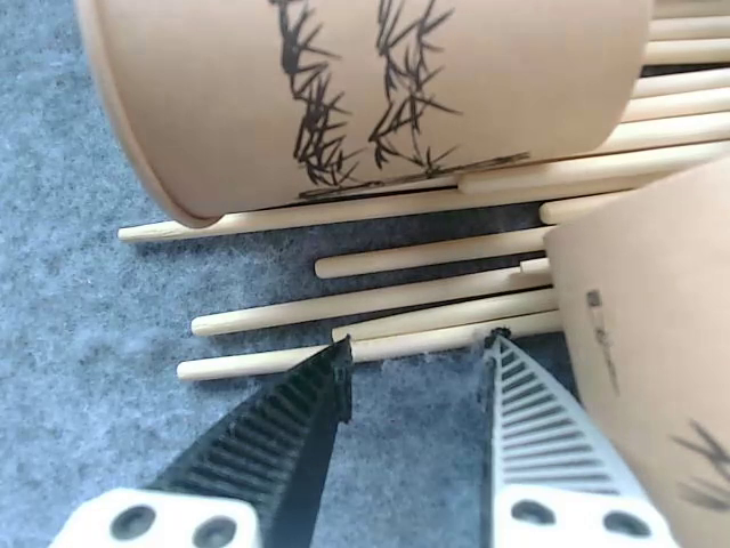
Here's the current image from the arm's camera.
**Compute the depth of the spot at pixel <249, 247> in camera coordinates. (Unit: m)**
0.149 metres.

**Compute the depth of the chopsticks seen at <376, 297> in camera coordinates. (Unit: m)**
0.137 metres.

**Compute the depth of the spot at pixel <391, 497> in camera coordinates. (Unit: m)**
0.135 metres.

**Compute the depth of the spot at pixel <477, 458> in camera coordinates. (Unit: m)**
0.132 metres.

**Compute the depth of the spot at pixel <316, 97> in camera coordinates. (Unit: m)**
0.085 metres.

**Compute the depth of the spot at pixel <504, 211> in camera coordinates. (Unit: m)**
0.137 metres.

